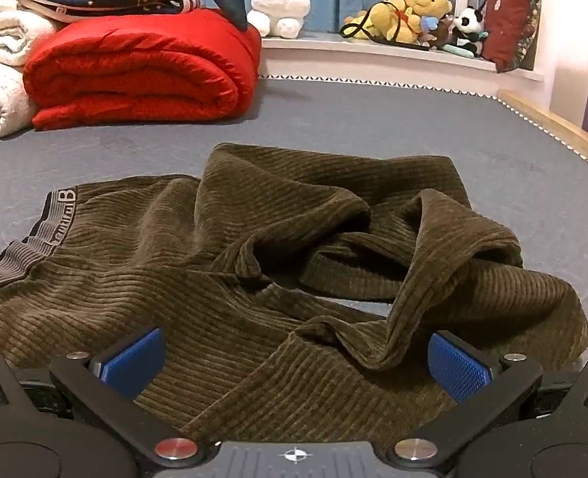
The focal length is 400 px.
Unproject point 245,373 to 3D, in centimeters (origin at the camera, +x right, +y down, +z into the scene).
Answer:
(-3.6, 10.0, 29.1)

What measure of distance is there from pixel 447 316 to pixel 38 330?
315mm

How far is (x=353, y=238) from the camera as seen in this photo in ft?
1.25

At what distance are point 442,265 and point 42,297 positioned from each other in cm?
35.9

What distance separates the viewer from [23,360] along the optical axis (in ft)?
0.83

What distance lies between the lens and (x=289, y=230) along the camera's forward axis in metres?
0.36

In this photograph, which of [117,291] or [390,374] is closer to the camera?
[390,374]

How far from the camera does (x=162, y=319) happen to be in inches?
12.35

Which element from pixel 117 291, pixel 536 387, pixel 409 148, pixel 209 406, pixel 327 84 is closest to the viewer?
pixel 536 387

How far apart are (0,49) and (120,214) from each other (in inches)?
32.47

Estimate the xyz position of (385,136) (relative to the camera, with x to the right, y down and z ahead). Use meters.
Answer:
(0.193, -0.215, 0.825)

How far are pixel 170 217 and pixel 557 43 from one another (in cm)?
153.8

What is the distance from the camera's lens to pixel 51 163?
689 millimetres

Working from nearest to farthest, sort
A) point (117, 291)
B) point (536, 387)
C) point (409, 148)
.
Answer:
point (536, 387) → point (117, 291) → point (409, 148)

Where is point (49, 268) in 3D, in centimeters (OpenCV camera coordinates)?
(-25.8, 3.1, 37.4)

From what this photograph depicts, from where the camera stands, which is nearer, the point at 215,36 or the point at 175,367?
the point at 175,367

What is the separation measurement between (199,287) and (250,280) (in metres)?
0.05

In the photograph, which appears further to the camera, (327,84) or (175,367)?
(327,84)

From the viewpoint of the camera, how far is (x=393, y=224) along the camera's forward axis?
0.42 m

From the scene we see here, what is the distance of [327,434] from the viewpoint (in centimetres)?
23.7

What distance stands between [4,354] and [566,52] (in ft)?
5.84

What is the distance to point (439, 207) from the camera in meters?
0.31

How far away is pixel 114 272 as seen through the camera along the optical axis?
0.35 m
